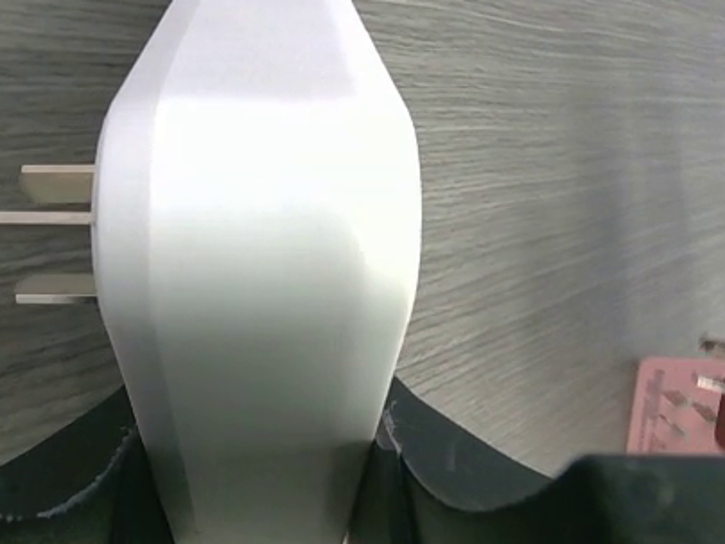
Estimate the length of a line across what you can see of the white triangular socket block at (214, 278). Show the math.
Real span ≈ 3.3 cm
Opposite edges: (96, 278), (417, 278)
Span in the image = 417 - 96 = 321 px
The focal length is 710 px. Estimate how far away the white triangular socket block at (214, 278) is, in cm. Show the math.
Distance = focal length × real span / span in the image = 710 × 3.3 / 321 = 7.3 cm
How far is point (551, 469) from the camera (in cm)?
29.3
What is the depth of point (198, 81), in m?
0.072
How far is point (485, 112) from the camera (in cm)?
27.1
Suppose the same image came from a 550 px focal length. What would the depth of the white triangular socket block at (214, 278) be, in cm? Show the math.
Distance = focal length × real span / span in the image = 550 × 3.3 / 321 = 5.7 cm
